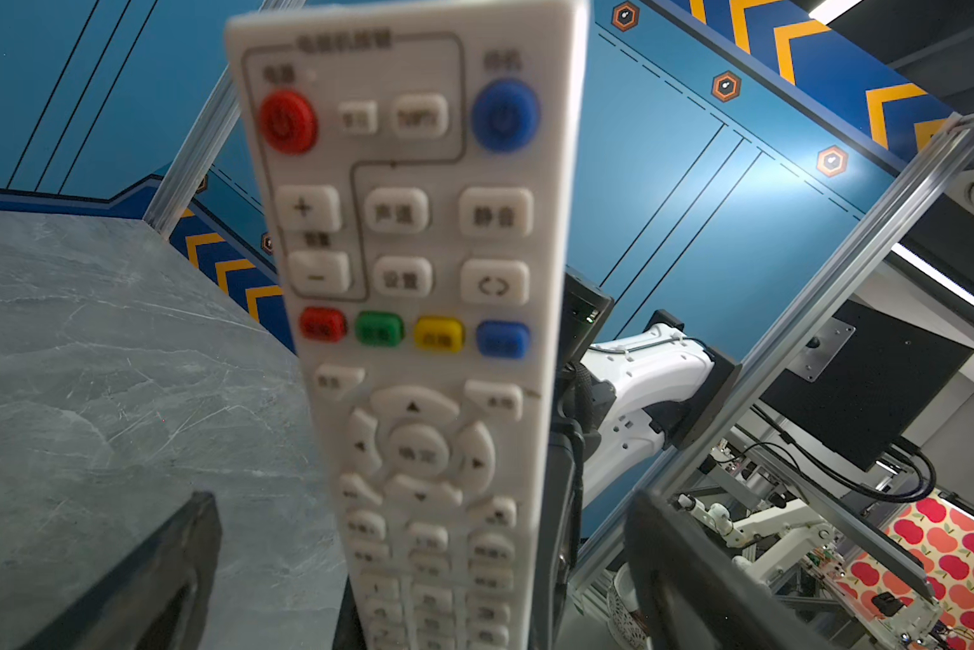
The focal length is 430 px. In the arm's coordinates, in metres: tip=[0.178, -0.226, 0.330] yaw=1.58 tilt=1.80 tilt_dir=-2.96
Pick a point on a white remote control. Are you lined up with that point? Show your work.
White remote control: pixel (413, 107)
Going straight down, the gripper lands at: (421, 518)
Error right in the image ~ -0.045 m
Error up in the image ~ -0.026 m, ignoring height (the point only appears above the landing spot because of the viewpoint)
Image right, in the arm's axes = (cos(yaw), sin(yaw)) = (cos(1.58), sin(1.58)) = (-0.009, 1.000)
Image up, in the arm's axes = (-sin(yaw), cos(yaw)) = (-1.000, -0.009)
Move = error right * image right + error up * image up = -0.045 * (-0.009, 1.000) + (-0.026) * (-1.000, -0.009) = (0.026, -0.045) m
New position = tip + move = (0.178, -0.226) + (0.026, -0.045) = (0.204, -0.271) m
Length of the move = sqrt(0.026**2 + (-0.045)**2) = 0.052 m
Lined up (within 0.02 m)? 0.052 >= 0.02, so no
